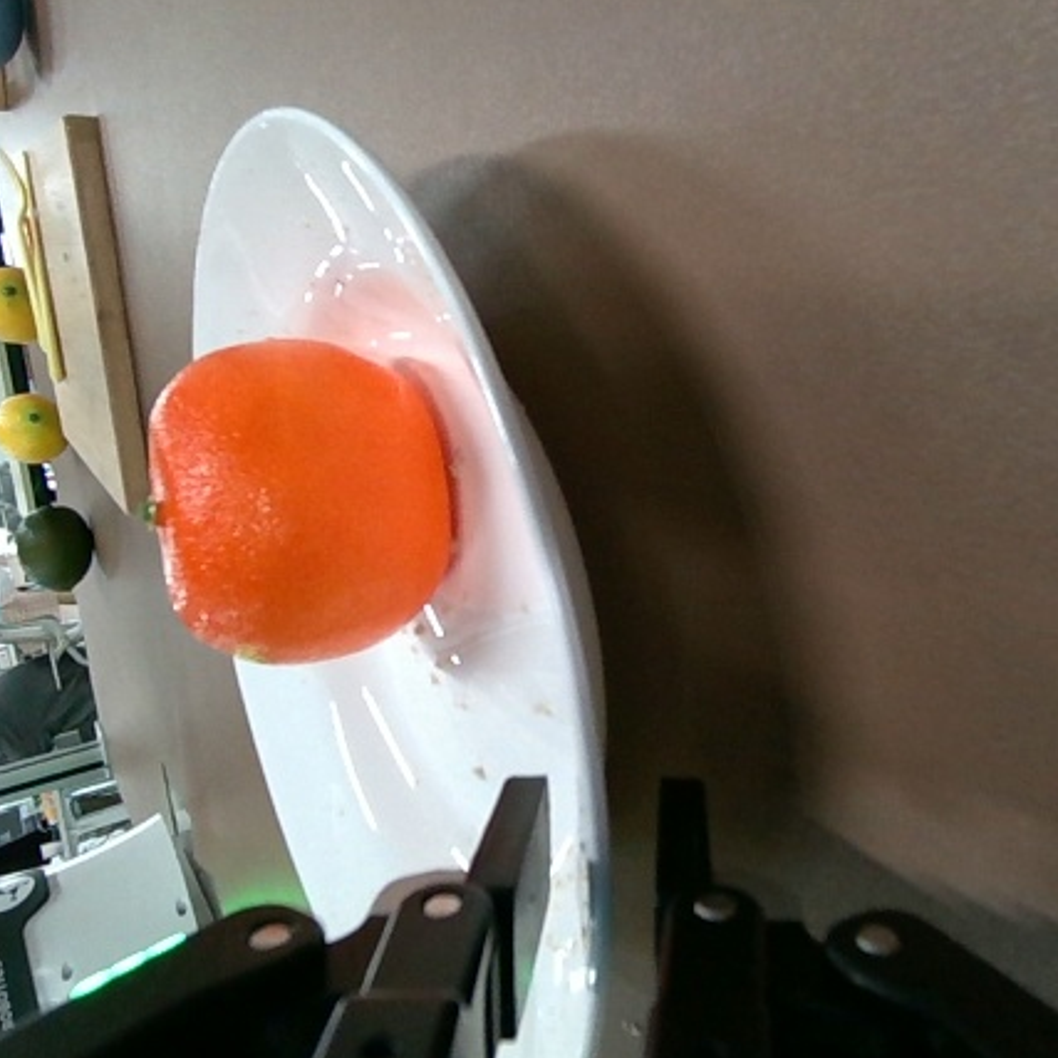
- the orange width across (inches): 2.5
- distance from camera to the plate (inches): 8.3
